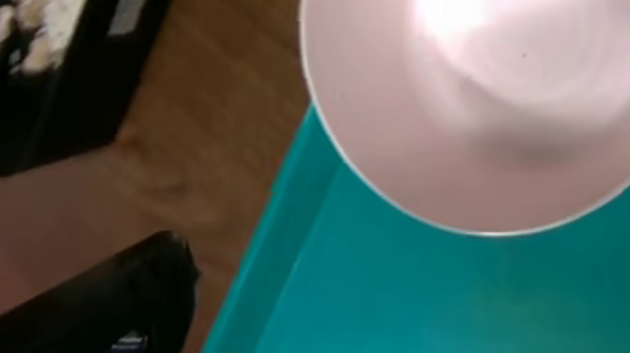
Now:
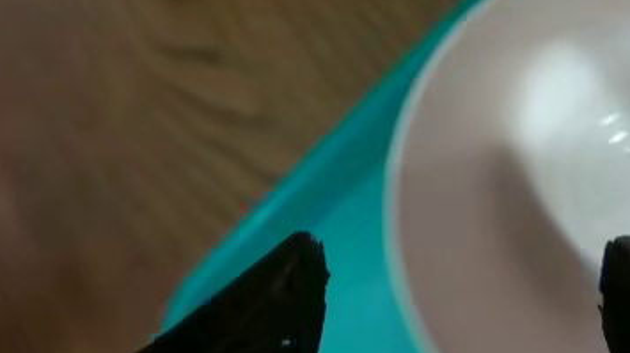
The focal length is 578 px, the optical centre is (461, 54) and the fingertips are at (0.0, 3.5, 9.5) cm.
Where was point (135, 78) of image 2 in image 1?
[134, 223]
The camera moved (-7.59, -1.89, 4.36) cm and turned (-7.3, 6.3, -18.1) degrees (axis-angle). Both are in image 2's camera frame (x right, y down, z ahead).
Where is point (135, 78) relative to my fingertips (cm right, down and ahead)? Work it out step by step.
In image 1: (134, 223)
Lens distortion: small
Corrected for the turn = (134, 223) rotated by (7.3, -6.3, 18.1) degrees = (24, 31)
Shift in x = 24 − 135 = -111 px
Pixels from centre = 24 − 461 = -437 px
Depth = (focal length × move right − pixels from centre × move ahead) / shift = (578 × (-7.59) − (-437) × 4.36) / (-111) = (-4387.02 − (-1905.32)) / (-111) = -2481.7 / (-111) = 22.4 cm
Right of the camera = (x − centre x) × depth / focal length = (135 − 461) × 22.4 / 578 = -12.6 cm
Down from the camera = (y − centre y) × depth / focal length = (78 − 54) × 22.4 / 578 = 0.9 cm
From the fingertips = (right, down, depth) − fingertips = (-12.6, 0.9, 22.4) − (0.0, 3.5, 9.5) = (-12.6, -2.6, 12.9) cm
Between the fingers? no
